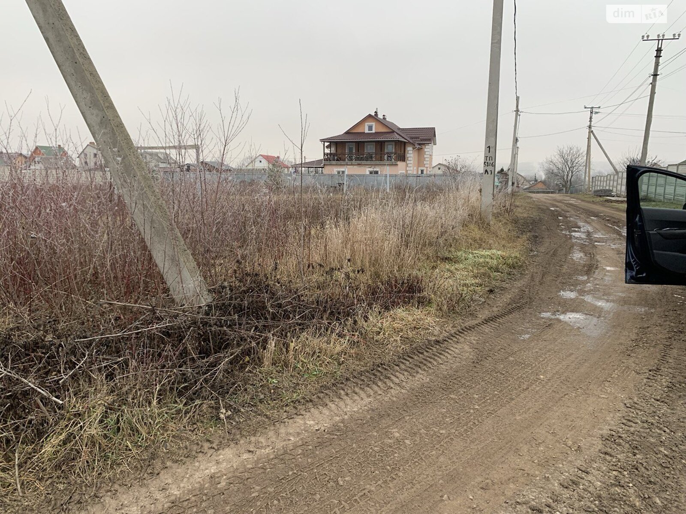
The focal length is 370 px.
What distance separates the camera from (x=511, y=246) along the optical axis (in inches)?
335

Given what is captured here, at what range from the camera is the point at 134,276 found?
346 cm

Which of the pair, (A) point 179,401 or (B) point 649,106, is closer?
(A) point 179,401

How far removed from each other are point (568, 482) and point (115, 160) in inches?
154

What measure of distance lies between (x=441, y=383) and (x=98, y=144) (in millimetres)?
3480

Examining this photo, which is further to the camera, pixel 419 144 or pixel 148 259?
pixel 419 144

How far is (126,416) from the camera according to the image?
2.32m

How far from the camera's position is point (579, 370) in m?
3.26

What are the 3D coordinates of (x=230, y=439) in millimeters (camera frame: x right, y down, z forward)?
(-719, 1164, 2361)

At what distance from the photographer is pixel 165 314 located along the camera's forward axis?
9.95 feet

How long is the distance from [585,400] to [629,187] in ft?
8.75

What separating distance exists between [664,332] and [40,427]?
558 centimetres

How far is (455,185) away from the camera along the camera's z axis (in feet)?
43.7

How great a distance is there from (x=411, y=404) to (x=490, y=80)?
9.60 m

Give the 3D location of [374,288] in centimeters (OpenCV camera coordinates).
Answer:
(41, 41, 485)

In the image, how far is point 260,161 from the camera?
6062mm

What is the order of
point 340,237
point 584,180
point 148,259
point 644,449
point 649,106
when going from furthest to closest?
point 584,180 → point 649,106 → point 340,237 → point 148,259 → point 644,449

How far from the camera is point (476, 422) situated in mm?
2555

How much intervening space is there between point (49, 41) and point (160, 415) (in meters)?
3.00

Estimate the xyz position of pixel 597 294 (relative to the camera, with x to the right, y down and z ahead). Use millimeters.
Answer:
(3729, 551, 5445)

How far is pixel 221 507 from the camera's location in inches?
73.7

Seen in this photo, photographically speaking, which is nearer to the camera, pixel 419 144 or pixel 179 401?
pixel 179 401

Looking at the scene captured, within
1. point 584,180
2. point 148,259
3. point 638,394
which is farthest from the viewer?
point 584,180
